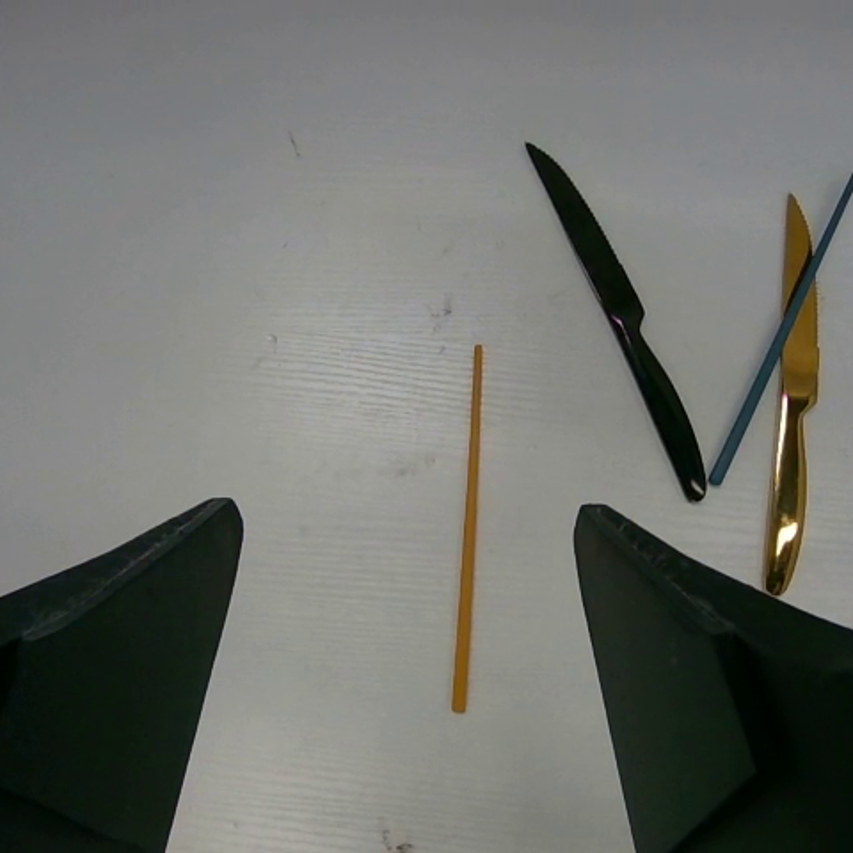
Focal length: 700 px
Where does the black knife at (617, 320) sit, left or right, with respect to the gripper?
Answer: right
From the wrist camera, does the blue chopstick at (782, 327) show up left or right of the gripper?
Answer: right
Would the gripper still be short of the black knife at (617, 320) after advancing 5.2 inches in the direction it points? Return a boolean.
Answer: true
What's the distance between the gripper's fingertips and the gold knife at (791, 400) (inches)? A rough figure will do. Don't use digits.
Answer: eleven inches
